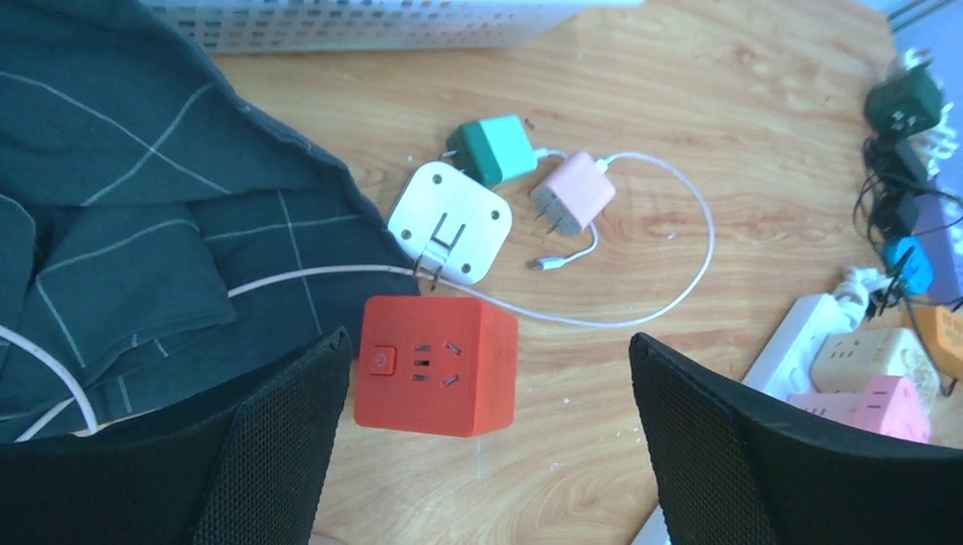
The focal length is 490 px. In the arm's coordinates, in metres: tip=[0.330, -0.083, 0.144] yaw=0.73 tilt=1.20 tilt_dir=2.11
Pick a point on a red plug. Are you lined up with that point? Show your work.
Red plug: at (440, 341)
Where the gripper would land if lowered straight down: (412, 362)
Error right in the image ≈ 0.009 m
Error up in the image ≈ 0.009 m
Image right, in the arm's axes = (cos(yaw), sin(yaw)) = (cos(0.73), sin(0.73)) = (0.745, 0.667)
Image up, in the arm's axes = (-sin(yaw), cos(yaw)) = (-0.667, 0.745)
Move = error right × image right + error up × image up = 0.009 × (0.745, 0.667) + 0.009 × (-0.667, 0.745) = (0.001, 0.013) m
Target = tip + move = (0.330, -0.083) + (0.001, 0.013) = (0.331, -0.070) m
Length of the move = √(0.001² + 0.013²) = 0.013 m
Lined up (within 0.02 m)? 0.013 < 0.02, so yes
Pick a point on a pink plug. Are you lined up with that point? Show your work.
Pink plug: at (572, 193)
Where the gripper would land if lowered straight down: (412, 362)
Error right in the image ≈ 0.112 m
Error up in the image ≈ 0.121 m
Image right, in the arm's axes = (cos(yaw), sin(yaw)) = (cos(0.73), sin(0.73)) = (0.745, 0.667)
Image up, in the arm's axes = (-sin(yaw), cos(yaw)) = (-0.667, 0.745)
Move = error right × image right + error up × image up = 0.112 × (0.745, 0.667) + 0.121 × (-0.667, 0.745) = (0.003, 0.165) m
Target = tip + move = (0.330, -0.083) + (0.003, 0.165) = (0.333, 0.082) m
Length of the move = √(0.003² + 0.165²) = 0.165 m
Lined up (within 0.02 m)? 0.165 ≥ 0.02, so no
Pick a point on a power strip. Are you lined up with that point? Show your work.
Power strip: at (777, 375)
Where the gripper would land if lowered straight down: (412, 362)
Error right in the image ≈ 0.305 m
Error up in the image ≈ 0.013 m, ignoring height (the point only appears below the landing spot because of the viewpoint)
Image right, in the arm's axes = (cos(yaw), sin(yaw)) = (cos(0.73), sin(0.73)) = (0.745, 0.667)
Image up, in the arm's axes = (-sin(yaw), cos(yaw)) = (-0.667, 0.745)
Move = error right × image right + error up × image up = 0.305 × (0.745, 0.667) + 0.013 × (-0.667, 0.745) = (0.219, 0.213) m
Target = tip + move = (0.330, -0.083) + (0.219, 0.213) = (0.549, 0.130) m
Length of the move = √(0.219² + 0.213²) = 0.305 m
Lined up (within 0.02 m)? 0.305 ≥ 0.02, so no
